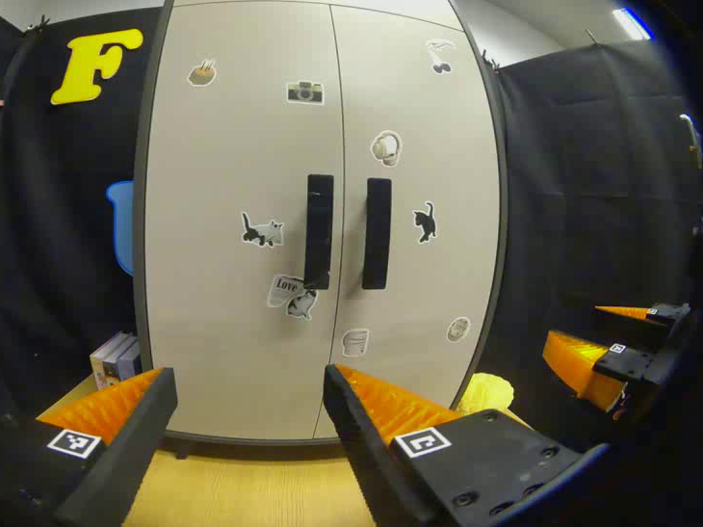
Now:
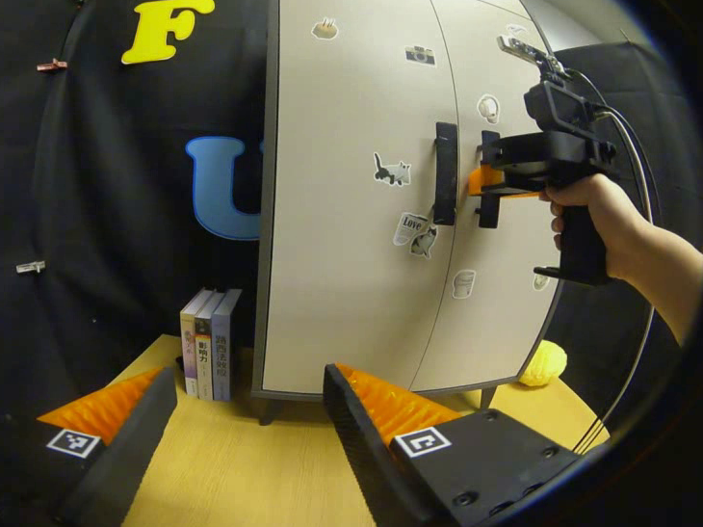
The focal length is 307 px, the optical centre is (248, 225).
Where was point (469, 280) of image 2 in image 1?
[362, 339]
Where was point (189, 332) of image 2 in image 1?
[100, 374]
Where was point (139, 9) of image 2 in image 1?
[72, 44]
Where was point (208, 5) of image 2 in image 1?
[136, 40]
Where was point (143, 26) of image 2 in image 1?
[74, 63]
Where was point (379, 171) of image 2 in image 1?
[248, 231]
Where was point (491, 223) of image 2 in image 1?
[377, 283]
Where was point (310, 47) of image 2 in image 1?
[184, 95]
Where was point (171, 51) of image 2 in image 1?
[97, 91]
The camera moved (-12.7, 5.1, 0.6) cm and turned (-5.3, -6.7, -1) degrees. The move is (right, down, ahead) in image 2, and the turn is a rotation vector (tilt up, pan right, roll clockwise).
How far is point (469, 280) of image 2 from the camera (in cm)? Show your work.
Same point in image 1: (362, 339)
Lens distortion: too large to triangulate
Depth ~ 35.9 cm
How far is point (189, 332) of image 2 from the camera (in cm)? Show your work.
Same point in image 1: (100, 374)
Lens distortion: too large to triangulate
Depth ~ 55.9 cm
